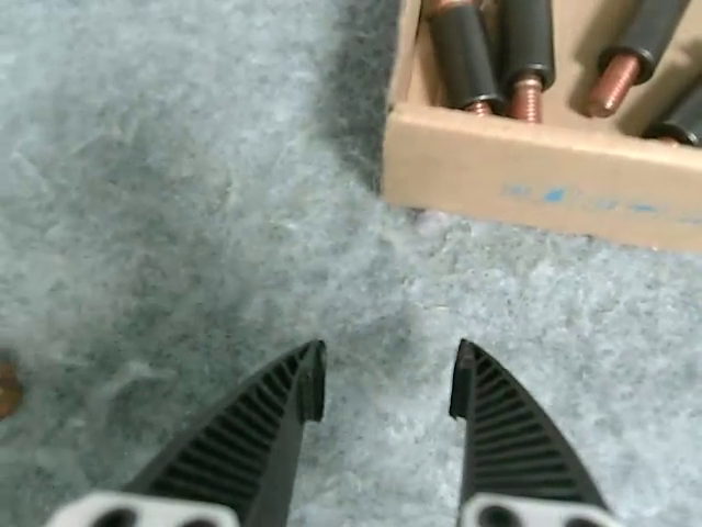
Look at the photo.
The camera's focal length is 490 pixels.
From the look of it, the spot at (457, 400) is 0.11 metres from the camera.
Between the spot at (375, 287) and the spot at (200, 325), the distance is 0.05 metres.
The range from the camera to the spot at (200, 325) is 0.15 metres.
Between the spot at (137, 20) and the spot at (375, 287), the one more in the foreground is the spot at (375, 287).
The spot at (604, 244) has a depth from the camera of 0.15 metres.
